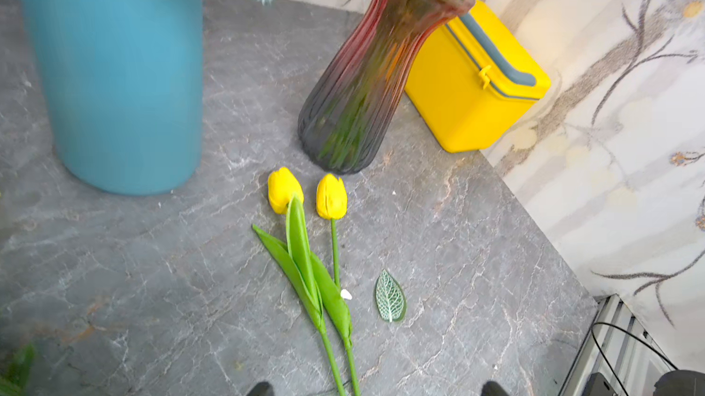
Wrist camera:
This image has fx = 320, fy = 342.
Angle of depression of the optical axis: 44 degrees
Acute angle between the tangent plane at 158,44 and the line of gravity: 7 degrees
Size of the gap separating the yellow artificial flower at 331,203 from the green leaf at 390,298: 71 mm
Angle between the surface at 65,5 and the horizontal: 88 degrees
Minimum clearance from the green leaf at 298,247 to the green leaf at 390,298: 70 mm
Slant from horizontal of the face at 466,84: 86 degrees
